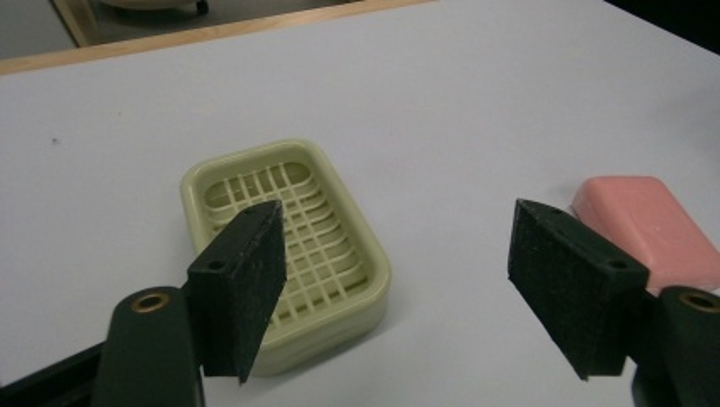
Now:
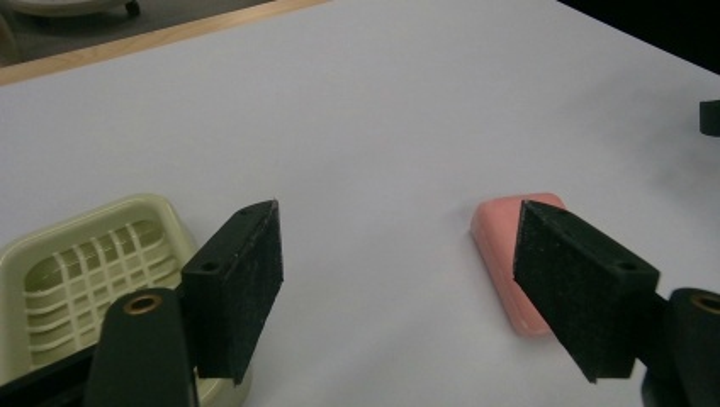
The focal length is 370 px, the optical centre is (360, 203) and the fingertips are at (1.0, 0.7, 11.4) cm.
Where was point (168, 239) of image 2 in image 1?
[319, 179]
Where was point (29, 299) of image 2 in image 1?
[210, 212]
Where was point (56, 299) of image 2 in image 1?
[228, 215]
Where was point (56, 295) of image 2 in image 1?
[228, 212]
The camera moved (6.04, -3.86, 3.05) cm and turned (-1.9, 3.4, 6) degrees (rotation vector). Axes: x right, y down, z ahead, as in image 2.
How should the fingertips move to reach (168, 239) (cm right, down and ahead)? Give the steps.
Match in image 1: (319, 179)
Lens distortion: small
With the camera's turn undone = (319, 179) rotated by (1.9, -3.4, -6) degrees = (294, 172)
Parallax in x = 294 − 168 = 126 px
Pixels from centre = 294 − 360 = -66 px
Depth = (focal length × move right − pixels from centre × move ahead) ÷ parallax = (370 × 6.04 − (-66) × 3.05) ÷ 126 = (2234.8 − (-201.3)) ÷ 126 = 2436.1 ÷ 126 = 19.3 cm
Right of the camera = (x − centre x) × depth ÷ focal length = (168 − 360) × 19.3 ÷ 370 = -10.0 cm
Down from the camera = (y − centre y) × depth ÷ focal length = (239 − 203) × 19.3 ÷ 370 = 1.9 cm
Offset = (right, down, depth) − fingertips = (-10.0, 1.9, 19.3) − (1.0, 0.7, 11.4) = (-11.0, 1.2, 7.9) cm
If I closed now, would that point be between the fingertips? no
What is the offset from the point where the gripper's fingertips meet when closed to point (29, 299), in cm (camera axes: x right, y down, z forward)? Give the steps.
Match in image 1: (210, 212)
Lens distortion: small
With the camera's turn undone = (210, 212) rotated by (1.9, -3.4, -6) degrees = (185, 217)
Parallax in x = 185 − 29 = 156 px
Pixels from centre = 185 − 360 = -175 px
Depth = (focal length × move right − pixels from centre × move ahead) ÷ parallax = (370 × 6.04 − (-175) × 3.05) ÷ 156 = (2234.8 − (-533.75)) ÷ 156 = 2768.55 ÷ 156 = 17.7 cm
Right of the camera ≈ -16.0 cm
Down from the camera ≈ 4.6 cm
Offset = (right, down, depth) − fingertips = (-16.0, 4.6, 17.7) − (1.0, 0.7, 11.4) = (-17.0, 3.9, 6.3) cm
If I closed now, would that point be between the fingertips? no
